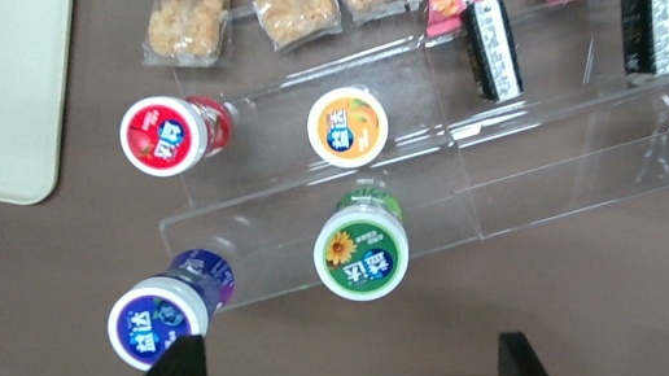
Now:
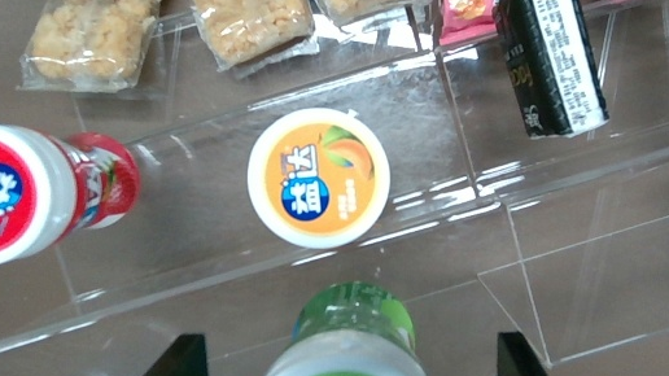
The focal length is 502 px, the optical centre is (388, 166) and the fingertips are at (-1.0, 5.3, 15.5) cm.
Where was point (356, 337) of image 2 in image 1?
[368, 207]
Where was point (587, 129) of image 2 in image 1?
[509, 97]
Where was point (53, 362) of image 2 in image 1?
[196, 231]
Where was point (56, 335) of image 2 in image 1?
[196, 216]
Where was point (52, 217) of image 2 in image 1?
[199, 149]
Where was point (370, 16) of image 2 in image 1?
[378, 10]
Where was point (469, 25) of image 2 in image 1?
[447, 18]
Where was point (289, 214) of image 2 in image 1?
[331, 148]
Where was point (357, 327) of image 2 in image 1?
[369, 204]
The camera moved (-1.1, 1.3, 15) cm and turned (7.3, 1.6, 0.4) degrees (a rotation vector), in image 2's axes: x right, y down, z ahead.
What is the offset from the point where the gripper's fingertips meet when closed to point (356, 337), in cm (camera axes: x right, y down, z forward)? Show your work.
Same point in image 1: (368, 207)
Lens distortion: small
With the camera's turn undone = (368, 207) rotated by (-7.3, -1.6, -0.4) degrees = (354, 273)
Disparity in y = 273 - 337 = -64 px
Pixels from centre = 273 - 166 = 107 px
Depth = (focal length * move down - pixels from centre * move ahead) / disparity = (502 * 1.3 - 107 * 15) / (-64) = (652.6 - 1605) / (-64) = -952.4 / (-64) = 14.9 cm
Right of the camera = (x - centre x) * depth / focal length = (356 - 388) * 14.9 / 502 = -0.9 cm
Down from the camera = (y - centre y) * depth / focal length = (337 - 166) * 14.9 / 502 = 5.1 cm
Offset = (right, down, depth) - fingertips = (-0.9, 5.1, 14.9) - (-1.0, 5.3, 15.5) = (0.1, -0.2, -0.6) cm
Would the fingertips close on that exact spot? yes
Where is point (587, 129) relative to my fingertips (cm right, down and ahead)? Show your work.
Same point in image 1: (509, 97)
Lens distortion: small
With the camera's turn undone = (509, 97) rotated by (-7.3, -1.6, -0.4) degrees = (493, 161)
Disparity in x = 493 - 587 = -94 px
Pixels from centre = 493 - 388 = 105 px
Depth = (focal length * move right - pixels from centre * move ahead) / disparity = (502 * (-1.1) - 105 * 15) / (-94) = (-552.2 - 1575) / (-94) = -2127.2 / (-94) = 22.6 cm
Right of the camera = (x - centre x) * depth / focal length = (587 - 388) * 22.6 / 502 = 9.0 cm
Down from the camera = (y - centre y) * depth / focal length = (129 - 166) * 22.6 / 502 = -1.7 cm
Offset = (right, down, depth) - fingertips = (9.0, -1.7, 22.6) - (-1.0, 5.3, 15.5) = (10.0, -7.0, 7.1) cm
Would the fingertips close on that exact spot? no
